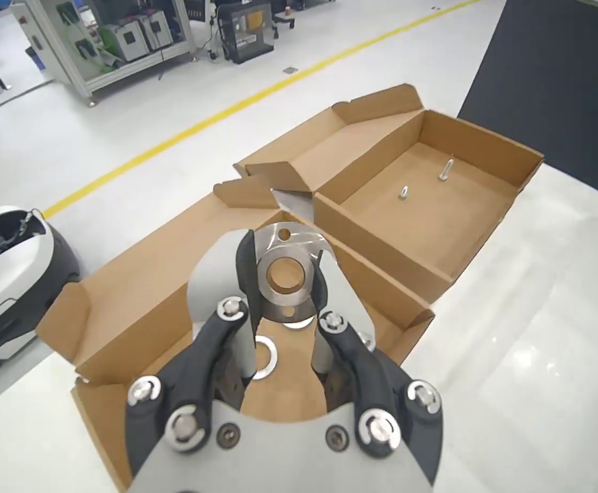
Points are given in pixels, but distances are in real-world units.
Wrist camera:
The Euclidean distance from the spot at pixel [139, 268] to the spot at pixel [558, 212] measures 739mm.
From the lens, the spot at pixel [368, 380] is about 71mm away.
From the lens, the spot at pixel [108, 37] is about 2068mm away.
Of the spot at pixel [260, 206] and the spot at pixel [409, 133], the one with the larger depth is the spot at pixel [409, 133].
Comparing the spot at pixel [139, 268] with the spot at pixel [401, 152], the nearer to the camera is the spot at pixel [139, 268].
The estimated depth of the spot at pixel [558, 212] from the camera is 434mm.
